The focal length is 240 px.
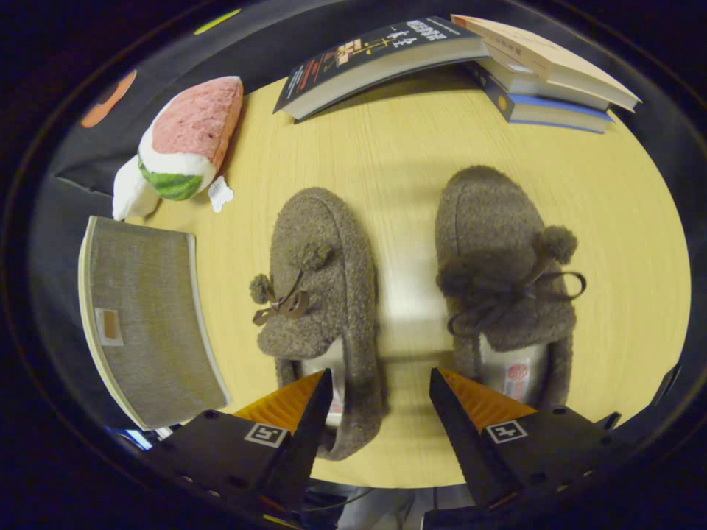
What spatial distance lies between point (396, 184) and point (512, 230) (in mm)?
115

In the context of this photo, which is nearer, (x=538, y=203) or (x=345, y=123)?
(x=538, y=203)

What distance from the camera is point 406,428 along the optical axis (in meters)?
0.155

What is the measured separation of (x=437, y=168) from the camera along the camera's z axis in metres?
0.191

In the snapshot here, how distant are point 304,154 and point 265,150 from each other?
7.6 centimetres

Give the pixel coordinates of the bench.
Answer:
(630,294)

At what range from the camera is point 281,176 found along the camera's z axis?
0.251 metres

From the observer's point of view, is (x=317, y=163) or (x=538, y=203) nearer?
(x=538, y=203)

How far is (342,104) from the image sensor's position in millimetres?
245

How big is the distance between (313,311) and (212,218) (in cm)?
24.2

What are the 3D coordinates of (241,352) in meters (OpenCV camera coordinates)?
(-0.128, 0.108, 0.224)

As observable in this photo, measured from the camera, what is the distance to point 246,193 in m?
0.266

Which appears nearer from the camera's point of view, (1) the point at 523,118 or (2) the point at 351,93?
(1) the point at 523,118

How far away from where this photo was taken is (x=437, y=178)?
18.9cm

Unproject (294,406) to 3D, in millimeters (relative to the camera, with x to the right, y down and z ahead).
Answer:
(-32, 79, 94)

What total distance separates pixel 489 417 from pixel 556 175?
239mm

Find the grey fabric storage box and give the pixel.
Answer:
[144, 316]

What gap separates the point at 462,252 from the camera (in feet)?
0.426

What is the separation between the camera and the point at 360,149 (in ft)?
0.728
